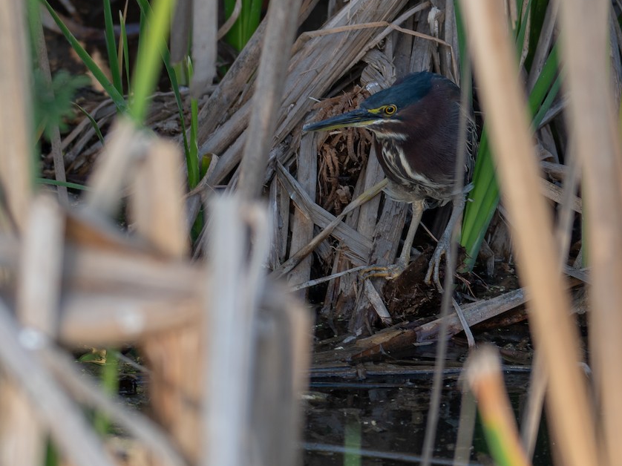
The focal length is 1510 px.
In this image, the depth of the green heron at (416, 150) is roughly 1.38 metres.
